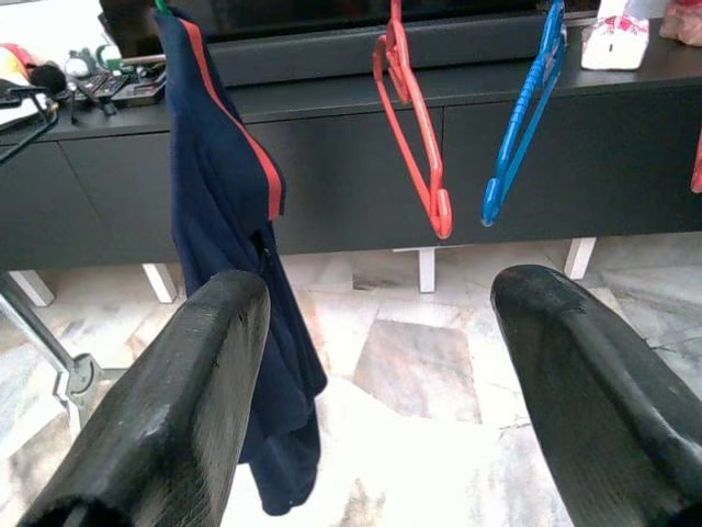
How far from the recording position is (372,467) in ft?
2.904

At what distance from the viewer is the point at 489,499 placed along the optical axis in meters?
0.822

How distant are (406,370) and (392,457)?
0.208 meters

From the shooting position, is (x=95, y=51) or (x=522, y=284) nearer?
(x=522, y=284)

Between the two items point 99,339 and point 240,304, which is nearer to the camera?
point 240,304

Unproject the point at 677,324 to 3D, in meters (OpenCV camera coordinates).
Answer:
(0.765, 0.147, 1.071)

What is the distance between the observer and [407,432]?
0.931 meters

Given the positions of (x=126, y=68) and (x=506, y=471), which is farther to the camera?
(x=126, y=68)

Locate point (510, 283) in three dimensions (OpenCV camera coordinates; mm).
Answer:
(32, 4, 95)

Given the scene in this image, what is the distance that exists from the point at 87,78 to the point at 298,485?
1.104m

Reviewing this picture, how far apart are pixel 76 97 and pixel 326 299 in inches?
29.69

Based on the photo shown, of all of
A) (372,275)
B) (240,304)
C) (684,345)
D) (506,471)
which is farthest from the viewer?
(372,275)

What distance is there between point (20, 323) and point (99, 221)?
1.347 feet

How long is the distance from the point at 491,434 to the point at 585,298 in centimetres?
93.1

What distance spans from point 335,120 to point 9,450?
0.998 metres

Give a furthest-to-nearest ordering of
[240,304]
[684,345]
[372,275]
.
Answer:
1. [372,275]
2. [684,345]
3. [240,304]

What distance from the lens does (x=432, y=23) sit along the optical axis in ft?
2.913

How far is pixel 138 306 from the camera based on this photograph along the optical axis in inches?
50.99

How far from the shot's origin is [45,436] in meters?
0.996

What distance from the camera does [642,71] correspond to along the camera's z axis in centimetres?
83.1

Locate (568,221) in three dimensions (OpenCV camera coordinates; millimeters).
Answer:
(456, -90, 967)

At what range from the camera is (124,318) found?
1.265 meters

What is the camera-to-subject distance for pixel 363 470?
0.881 meters
